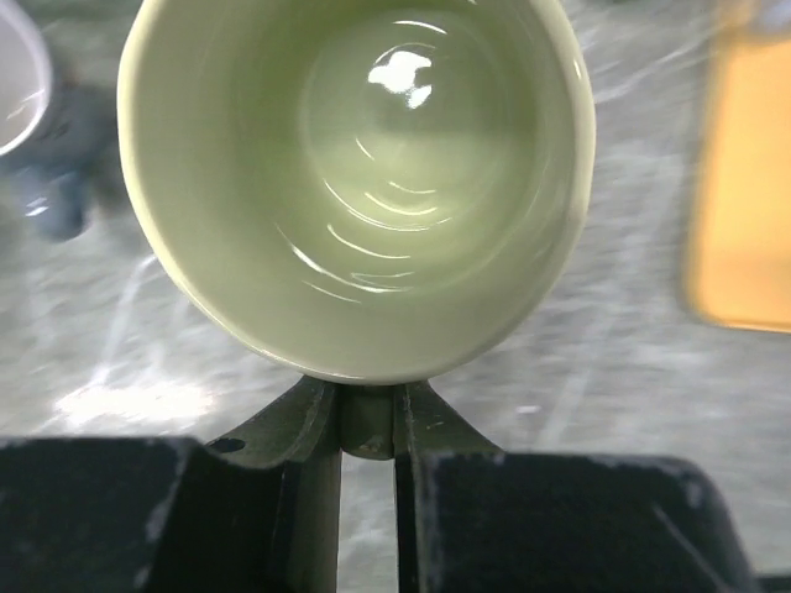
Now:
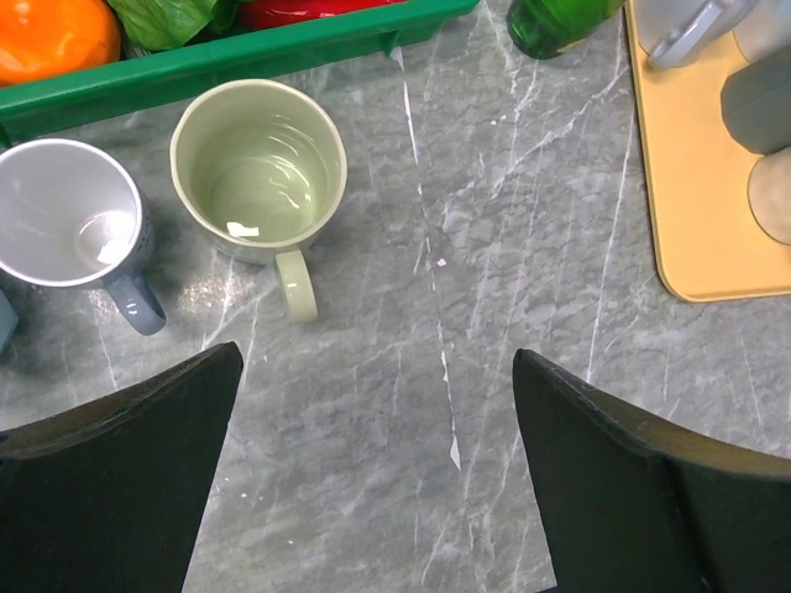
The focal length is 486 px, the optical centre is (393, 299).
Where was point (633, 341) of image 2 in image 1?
[637, 355]
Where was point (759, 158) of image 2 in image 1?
out of view
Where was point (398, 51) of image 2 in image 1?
out of view
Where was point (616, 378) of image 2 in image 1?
[605, 393]
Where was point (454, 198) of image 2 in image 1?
hidden
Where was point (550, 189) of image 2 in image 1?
hidden
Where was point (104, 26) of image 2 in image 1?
out of view
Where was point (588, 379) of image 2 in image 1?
[573, 388]
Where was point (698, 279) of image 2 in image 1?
[733, 301]
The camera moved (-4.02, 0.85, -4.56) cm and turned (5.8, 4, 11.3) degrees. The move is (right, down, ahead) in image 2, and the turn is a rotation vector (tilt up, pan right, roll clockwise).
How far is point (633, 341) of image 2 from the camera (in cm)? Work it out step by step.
In image 1: (637, 355)
Lens distortion: small
With the camera's turn undone = (637, 355) rotated by (-5.8, -4, -11.3) degrees = (609, 358)
Shift in x = 609 - 633 = -24 px
Pixels from centre = 609 - 393 = 216 px
Depth = (focal length · move right - pixels from centre · move ahead) / shift = (486 · (-4.02) - 216 · (-4.56)) / (-24) = (-1953.72 - (-984.96)) / (-24) = -968.76 / (-24) = 40.4 cm
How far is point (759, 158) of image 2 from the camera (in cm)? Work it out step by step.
In image 1: out of view, so can't triangulate
Depth ≈ 44.7 cm
